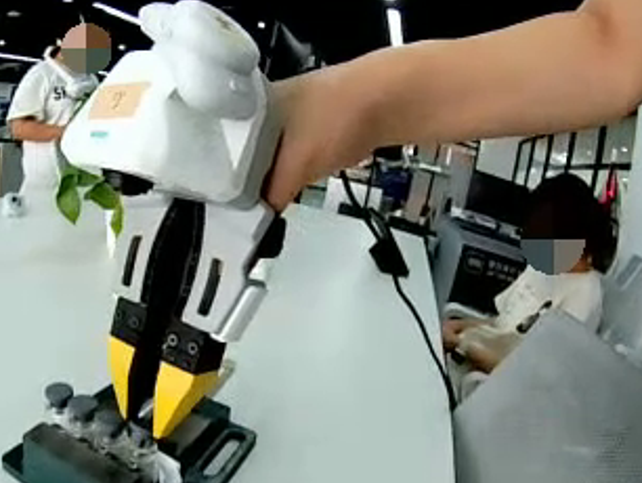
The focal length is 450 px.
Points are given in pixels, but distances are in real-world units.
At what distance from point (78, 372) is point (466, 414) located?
385 mm

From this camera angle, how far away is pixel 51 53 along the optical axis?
1.230m

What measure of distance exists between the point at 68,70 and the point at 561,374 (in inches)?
60.78

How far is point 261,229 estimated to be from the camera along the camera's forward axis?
0.187m

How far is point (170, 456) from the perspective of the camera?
222 mm

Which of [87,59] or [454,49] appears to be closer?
[454,49]

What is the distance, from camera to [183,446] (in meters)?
0.244

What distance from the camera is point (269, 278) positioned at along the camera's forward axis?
0.731 meters

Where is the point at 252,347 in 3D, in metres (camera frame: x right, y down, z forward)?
(-0.074, 0.117, 0.472)

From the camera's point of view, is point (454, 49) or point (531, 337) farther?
point (531, 337)

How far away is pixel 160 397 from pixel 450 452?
0.970 ft

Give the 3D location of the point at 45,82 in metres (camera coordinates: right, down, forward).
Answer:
(-0.857, -0.579, 1.191)

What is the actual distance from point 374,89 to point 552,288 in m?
0.962

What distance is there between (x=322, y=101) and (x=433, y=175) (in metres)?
3.964

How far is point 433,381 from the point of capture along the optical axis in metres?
0.506

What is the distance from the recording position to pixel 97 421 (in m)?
0.207

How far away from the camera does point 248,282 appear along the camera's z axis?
0.190 m

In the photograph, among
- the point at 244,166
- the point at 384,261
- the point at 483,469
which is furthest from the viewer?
the point at 384,261

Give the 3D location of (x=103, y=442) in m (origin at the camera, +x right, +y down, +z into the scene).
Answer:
(-0.117, 0.109, 0.202)

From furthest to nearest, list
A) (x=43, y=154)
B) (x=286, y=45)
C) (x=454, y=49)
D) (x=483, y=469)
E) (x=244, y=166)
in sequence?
(x=286, y=45) > (x=43, y=154) > (x=483, y=469) > (x=454, y=49) > (x=244, y=166)

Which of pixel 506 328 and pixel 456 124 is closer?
pixel 456 124

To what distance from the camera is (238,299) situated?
18.7cm

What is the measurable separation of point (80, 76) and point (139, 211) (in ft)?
4.597
